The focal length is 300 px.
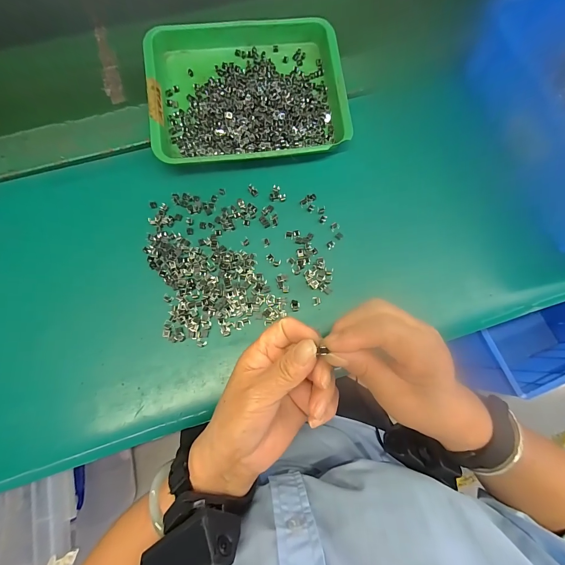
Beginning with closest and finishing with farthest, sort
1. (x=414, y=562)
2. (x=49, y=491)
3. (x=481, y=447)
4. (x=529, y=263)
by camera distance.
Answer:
(x=414, y=562) < (x=481, y=447) < (x=529, y=263) < (x=49, y=491)

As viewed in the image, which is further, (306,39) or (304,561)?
(306,39)

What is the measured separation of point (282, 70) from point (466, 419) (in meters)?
0.40

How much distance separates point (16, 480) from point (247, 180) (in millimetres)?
348

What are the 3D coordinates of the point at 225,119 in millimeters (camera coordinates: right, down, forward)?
(-63, -181, 331)

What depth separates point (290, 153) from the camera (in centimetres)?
32.4

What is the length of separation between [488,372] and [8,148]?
3.544 ft

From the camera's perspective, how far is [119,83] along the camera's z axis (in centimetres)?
37.2

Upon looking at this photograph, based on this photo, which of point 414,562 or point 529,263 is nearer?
point 414,562

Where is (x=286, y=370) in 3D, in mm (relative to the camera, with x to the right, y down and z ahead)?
(3, 61, 209)

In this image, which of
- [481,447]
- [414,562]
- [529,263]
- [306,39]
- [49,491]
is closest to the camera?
[414,562]

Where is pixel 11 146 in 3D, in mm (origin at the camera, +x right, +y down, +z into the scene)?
(-306, -153, 337)

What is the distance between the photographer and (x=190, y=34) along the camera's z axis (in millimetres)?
346

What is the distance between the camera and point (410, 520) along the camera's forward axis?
0.670ft

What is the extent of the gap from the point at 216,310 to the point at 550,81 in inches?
18.92

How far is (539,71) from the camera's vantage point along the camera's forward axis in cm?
37.1

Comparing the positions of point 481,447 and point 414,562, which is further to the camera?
point 481,447

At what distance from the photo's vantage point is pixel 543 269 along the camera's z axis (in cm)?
30.5

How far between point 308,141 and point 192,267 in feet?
0.64

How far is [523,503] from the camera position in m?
0.25

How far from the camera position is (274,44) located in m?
0.36

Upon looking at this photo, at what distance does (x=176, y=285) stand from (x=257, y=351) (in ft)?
0.38

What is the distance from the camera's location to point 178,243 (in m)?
0.31
